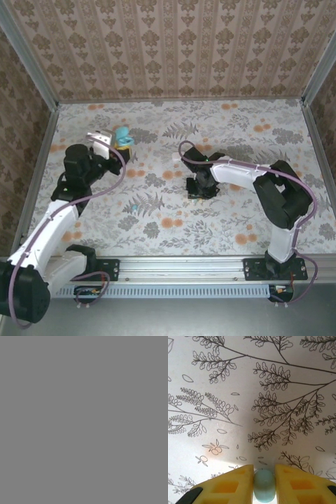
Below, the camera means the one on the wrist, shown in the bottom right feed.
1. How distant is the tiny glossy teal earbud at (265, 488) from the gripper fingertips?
about 1.3 centimeters
